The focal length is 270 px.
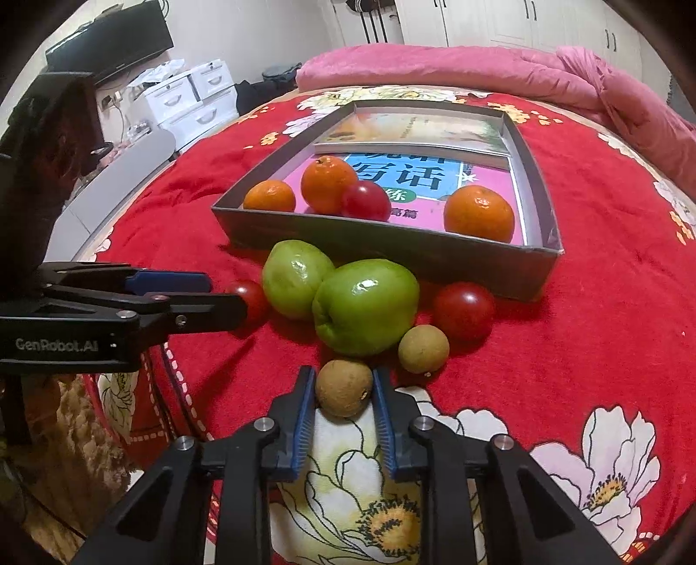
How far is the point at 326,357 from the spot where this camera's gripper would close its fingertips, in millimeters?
14

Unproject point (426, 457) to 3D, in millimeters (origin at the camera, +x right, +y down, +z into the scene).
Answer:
(24, 45, 66)

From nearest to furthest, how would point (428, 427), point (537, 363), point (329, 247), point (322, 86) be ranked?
1. point (428, 427)
2. point (537, 363)
3. point (329, 247)
4. point (322, 86)

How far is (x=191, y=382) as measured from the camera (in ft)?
0.443

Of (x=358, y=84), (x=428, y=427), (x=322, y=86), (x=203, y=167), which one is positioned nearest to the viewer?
(x=428, y=427)

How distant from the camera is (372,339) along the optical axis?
0.109 m

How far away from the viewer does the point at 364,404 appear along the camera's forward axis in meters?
0.112

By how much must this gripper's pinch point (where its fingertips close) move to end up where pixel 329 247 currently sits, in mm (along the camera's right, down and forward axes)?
(-10, -69, 22)

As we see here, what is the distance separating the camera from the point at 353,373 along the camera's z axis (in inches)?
4.32

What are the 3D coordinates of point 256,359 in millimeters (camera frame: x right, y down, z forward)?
(-48, 30, 137)

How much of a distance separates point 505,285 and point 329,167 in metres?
0.128

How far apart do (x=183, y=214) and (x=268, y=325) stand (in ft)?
0.714

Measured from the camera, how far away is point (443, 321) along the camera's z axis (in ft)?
0.384

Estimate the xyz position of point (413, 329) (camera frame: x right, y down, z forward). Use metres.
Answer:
(0.030, 0.011, 0.115)

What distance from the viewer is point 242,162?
297mm

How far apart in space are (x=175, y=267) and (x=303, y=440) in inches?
7.25

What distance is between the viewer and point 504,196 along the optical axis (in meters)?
0.172

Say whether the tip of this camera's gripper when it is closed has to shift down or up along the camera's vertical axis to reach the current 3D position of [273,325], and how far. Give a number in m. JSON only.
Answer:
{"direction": "up", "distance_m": 0.024}

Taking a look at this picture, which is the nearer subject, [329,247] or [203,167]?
[329,247]

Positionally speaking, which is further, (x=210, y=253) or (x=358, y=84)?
(x=358, y=84)

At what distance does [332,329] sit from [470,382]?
0.216 feet

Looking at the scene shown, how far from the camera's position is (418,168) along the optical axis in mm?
207

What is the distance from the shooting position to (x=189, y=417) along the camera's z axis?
0.124 metres

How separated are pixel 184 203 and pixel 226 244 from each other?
183 millimetres

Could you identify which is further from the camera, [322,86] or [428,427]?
[322,86]

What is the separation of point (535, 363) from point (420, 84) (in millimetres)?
732

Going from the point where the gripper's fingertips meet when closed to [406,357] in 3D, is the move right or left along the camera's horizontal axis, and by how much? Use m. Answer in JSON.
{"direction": "right", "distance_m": 0.025}
